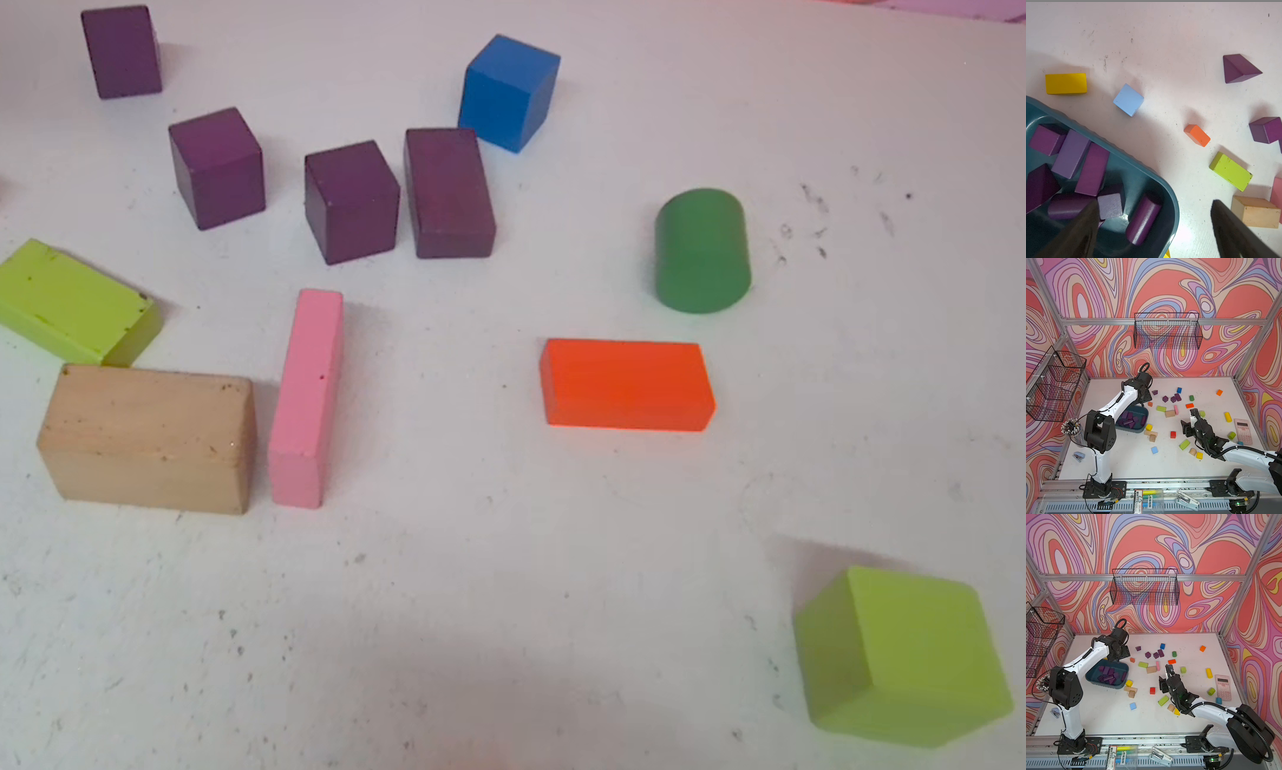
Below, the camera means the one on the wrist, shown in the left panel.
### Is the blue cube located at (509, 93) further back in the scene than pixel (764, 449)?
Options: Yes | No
Yes

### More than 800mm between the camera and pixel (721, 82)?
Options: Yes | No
No

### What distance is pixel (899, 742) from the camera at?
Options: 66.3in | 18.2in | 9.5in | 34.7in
9.5in

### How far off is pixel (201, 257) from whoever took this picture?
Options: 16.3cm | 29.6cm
29.6cm

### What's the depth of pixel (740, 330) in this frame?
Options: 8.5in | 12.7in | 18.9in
12.7in

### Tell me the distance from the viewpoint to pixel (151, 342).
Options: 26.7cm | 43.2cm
26.7cm

